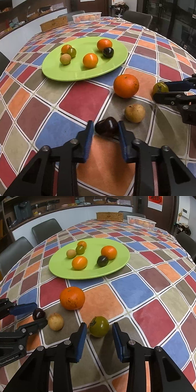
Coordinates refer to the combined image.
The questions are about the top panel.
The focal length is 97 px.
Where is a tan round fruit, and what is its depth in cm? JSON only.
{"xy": [134, 113], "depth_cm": 11.6}
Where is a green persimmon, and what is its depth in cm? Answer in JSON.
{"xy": [160, 87], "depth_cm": 13.9}
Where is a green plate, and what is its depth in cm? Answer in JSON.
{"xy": [74, 73], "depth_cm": 17.3}
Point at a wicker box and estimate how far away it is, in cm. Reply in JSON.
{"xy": [53, 23], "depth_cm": 56.2}
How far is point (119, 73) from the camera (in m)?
0.19
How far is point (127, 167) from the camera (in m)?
0.10
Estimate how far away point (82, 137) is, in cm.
8.9
